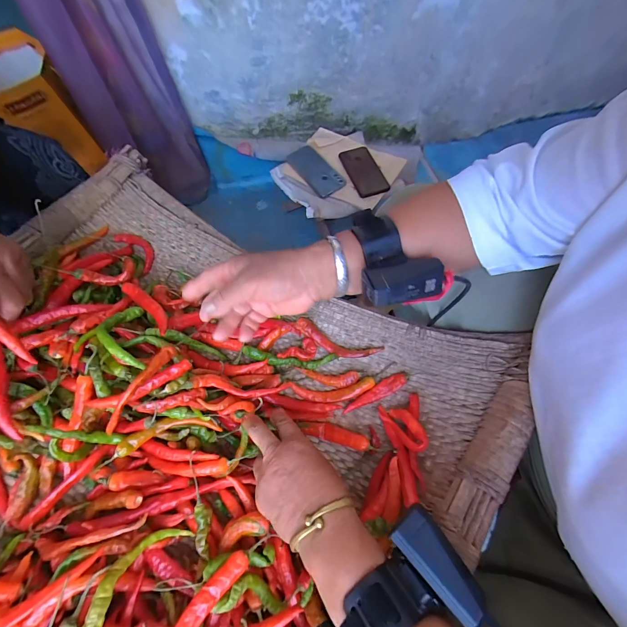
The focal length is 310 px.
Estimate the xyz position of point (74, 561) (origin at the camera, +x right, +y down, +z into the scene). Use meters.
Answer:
(-0.199, 0.207, 0.255)

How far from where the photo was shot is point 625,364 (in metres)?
0.193

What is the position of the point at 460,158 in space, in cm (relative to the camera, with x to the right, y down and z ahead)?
(52.8, -55.5, 111.7)

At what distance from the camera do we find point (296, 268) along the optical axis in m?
0.265

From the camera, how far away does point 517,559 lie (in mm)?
294

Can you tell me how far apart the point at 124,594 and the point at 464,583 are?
0.289 meters

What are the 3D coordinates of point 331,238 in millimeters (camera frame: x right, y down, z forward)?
(16, -66, 275)

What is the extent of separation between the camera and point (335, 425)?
35.8 centimetres

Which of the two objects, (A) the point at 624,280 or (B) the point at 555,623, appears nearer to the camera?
(A) the point at 624,280

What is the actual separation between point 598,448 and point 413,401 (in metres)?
0.163

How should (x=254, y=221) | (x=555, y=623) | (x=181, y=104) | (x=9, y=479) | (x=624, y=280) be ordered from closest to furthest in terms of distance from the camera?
(x=624, y=280)
(x=555, y=623)
(x=9, y=479)
(x=181, y=104)
(x=254, y=221)

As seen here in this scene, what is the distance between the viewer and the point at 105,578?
0.244 meters

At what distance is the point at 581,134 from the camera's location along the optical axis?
23.2 centimetres

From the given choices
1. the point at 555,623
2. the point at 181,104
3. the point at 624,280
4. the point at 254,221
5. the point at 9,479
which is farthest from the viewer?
the point at 254,221

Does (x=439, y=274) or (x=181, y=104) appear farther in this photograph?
(x=181, y=104)

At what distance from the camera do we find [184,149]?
811 mm

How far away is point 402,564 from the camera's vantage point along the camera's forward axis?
217 mm

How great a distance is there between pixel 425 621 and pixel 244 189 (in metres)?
0.976

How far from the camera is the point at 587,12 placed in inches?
32.60

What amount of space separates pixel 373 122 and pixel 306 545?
40.82 inches

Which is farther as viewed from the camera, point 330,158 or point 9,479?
point 330,158

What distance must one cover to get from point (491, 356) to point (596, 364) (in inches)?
5.11

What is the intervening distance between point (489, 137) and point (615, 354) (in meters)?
1.172
